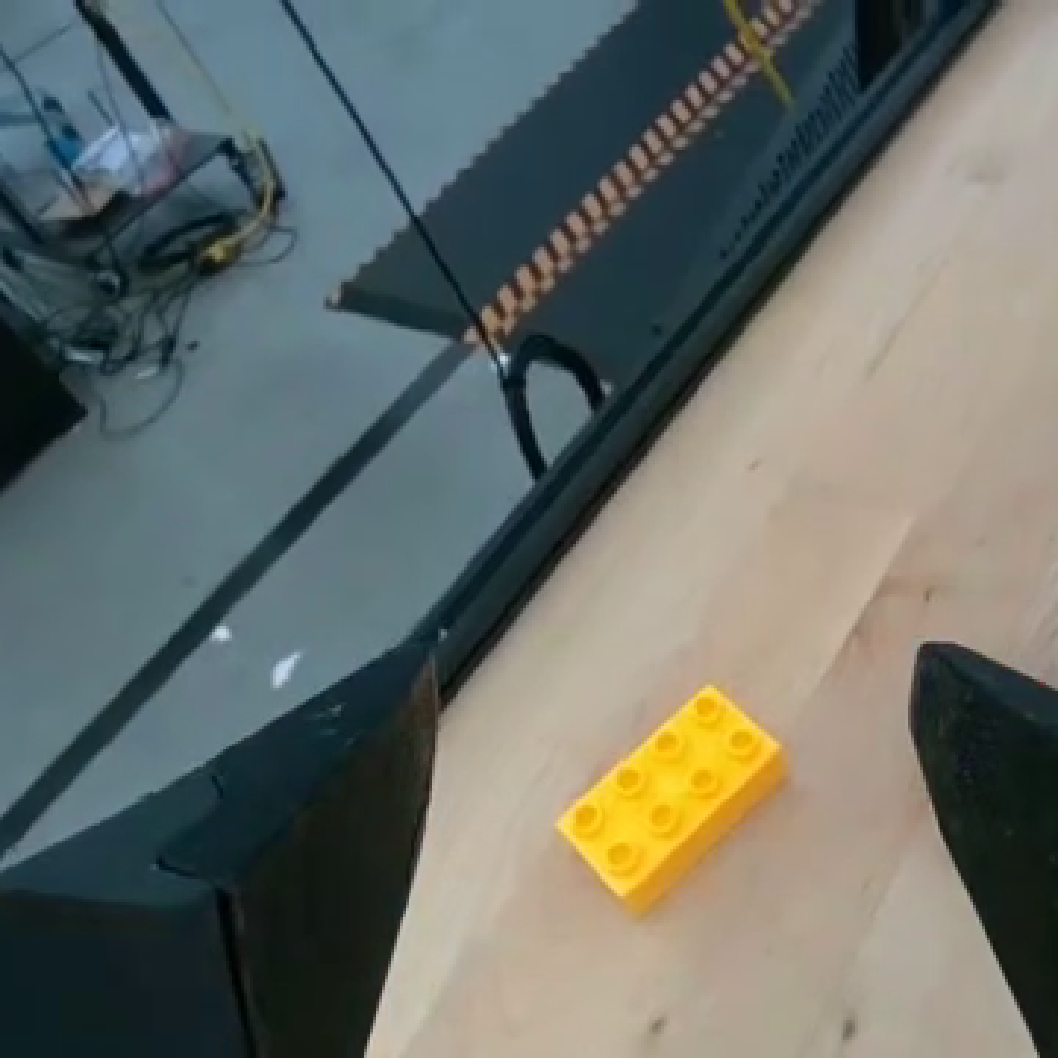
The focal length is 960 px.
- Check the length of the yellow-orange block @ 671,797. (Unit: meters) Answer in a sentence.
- Along its longest axis, the yellow-orange block @ 671,797 measures 0.063 m.
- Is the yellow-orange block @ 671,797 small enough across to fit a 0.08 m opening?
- yep
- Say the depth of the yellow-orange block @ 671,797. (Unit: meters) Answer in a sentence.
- The distance from the camera to the yellow-orange block @ 671,797 comes out to 0.278 m.
